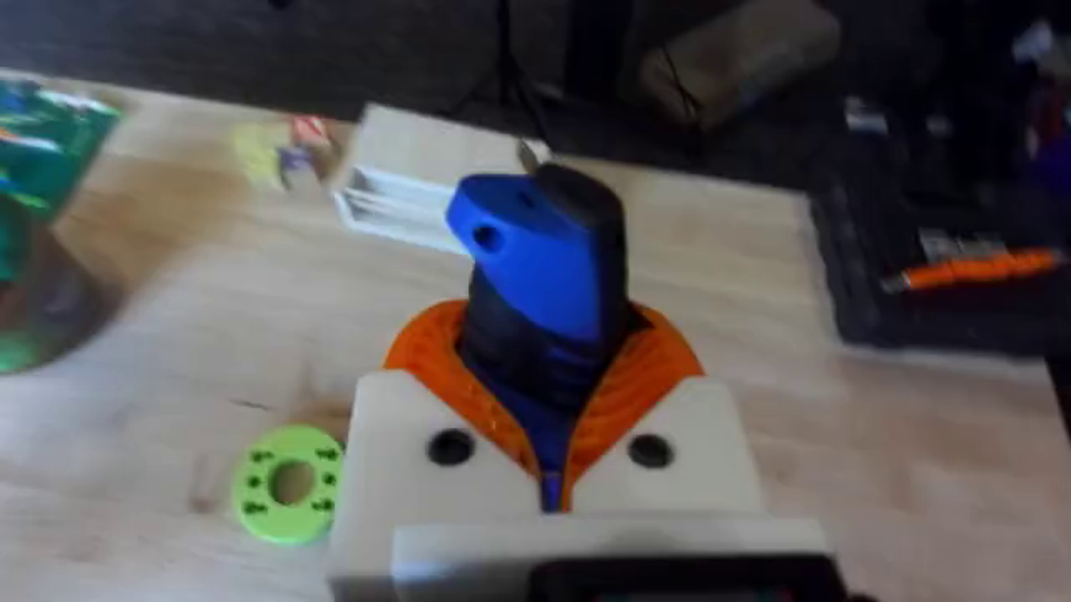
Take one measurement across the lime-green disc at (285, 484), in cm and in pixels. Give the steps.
Actual size ~ 9.1 cm
Edge pixels: (275, 543), (296, 426)
Apparent size = sqrt((296 - 275)**2 + (543 - 426)**2) = 119 px
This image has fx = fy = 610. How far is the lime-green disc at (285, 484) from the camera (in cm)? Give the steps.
Distance = focal length * actual size / apparent size = 610 * 9.1 / 119 = 46.6 cm
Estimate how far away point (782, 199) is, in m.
0.702
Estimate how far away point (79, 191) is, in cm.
62.8
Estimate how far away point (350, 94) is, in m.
1.999
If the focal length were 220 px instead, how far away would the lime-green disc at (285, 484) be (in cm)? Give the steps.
Distance = focal length * actual size / apparent size = 220 * 9.1 / 119 = 16.8 cm
